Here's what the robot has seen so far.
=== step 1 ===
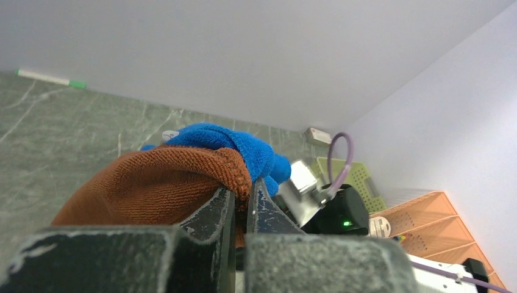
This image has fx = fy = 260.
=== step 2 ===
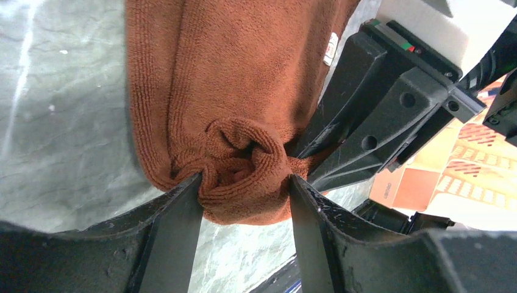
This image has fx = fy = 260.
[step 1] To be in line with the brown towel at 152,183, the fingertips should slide 0.047 metres left.
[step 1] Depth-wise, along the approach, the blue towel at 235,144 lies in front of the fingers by 0.011 metres.
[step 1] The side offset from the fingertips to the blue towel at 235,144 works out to 0.006 metres left.
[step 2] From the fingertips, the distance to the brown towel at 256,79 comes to 0.061 metres.
